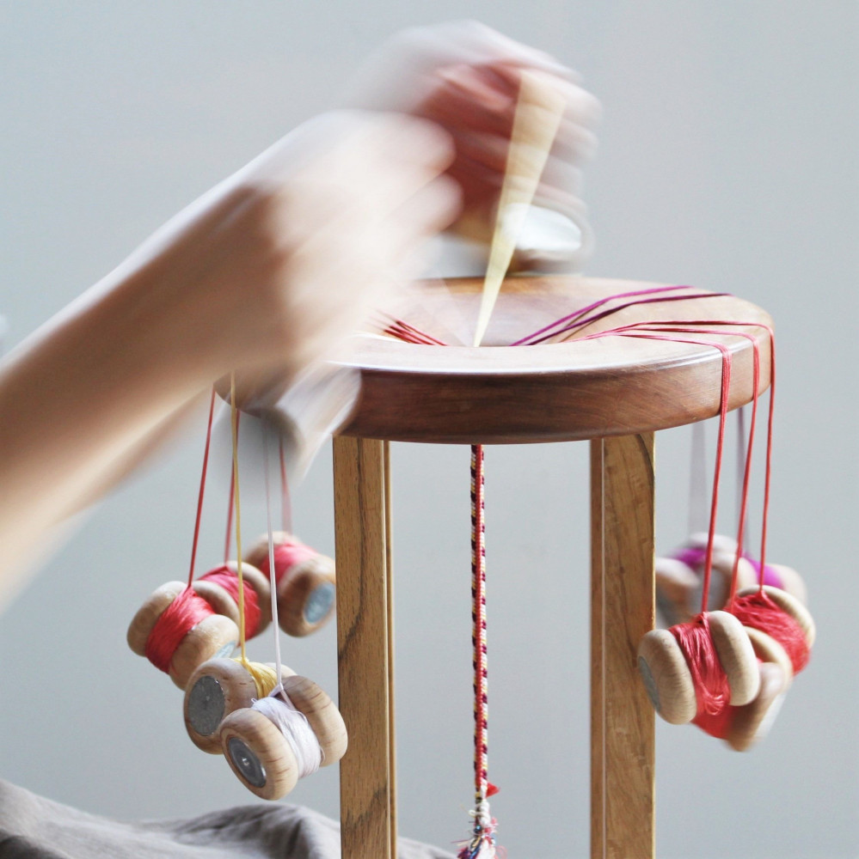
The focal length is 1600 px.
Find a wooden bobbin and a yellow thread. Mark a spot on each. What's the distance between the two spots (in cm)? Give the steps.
Wooden bobbin: pixel (271, 745), depth ≈ 70.2 cm
Yellow thread: pixel (237, 512), depth ≈ 70.1 cm
Difference across the image ≈ 10.3 cm
Depth difference = 70.2 - 70.1 = 0.1 cm
Straight-line distance = sqrt(difference across the image^2 + depth difference^2) = sqrt(10.3^2 + 0.1^2) = 10.3 cm
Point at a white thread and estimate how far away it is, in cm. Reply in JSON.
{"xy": [270, 554], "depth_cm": 71.7}
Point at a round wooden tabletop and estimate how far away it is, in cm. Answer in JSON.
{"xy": [548, 368], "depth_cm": 66.0}
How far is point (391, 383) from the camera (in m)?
0.661
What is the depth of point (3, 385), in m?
0.465
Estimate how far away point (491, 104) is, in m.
0.551
